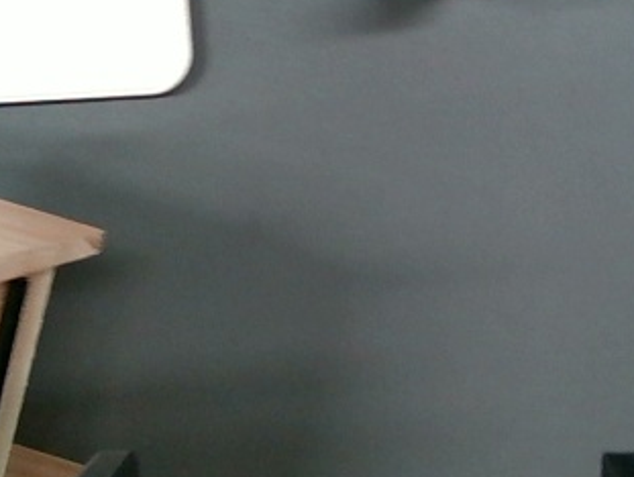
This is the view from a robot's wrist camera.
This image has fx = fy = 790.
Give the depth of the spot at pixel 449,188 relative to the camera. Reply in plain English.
The estimated depth of the spot at pixel 449,188 from the camera is 62.3 centimetres.
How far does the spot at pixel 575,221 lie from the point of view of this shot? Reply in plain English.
Seen from the camera, the spot at pixel 575,221 lies at a depth of 61.0 centimetres.
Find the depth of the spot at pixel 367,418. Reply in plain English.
The z-distance from the camera to the spot at pixel 367,418 is 66.6 centimetres.
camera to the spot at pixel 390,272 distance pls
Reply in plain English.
The camera sees the spot at pixel 390,272 at a depth of 64.2 centimetres.
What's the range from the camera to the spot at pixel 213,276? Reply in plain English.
Along the camera's viewing axis, the spot at pixel 213,276 is 66.7 centimetres out.
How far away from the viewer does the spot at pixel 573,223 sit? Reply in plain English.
The distance between the lens and the spot at pixel 573,223 is 61.1 centimetres.
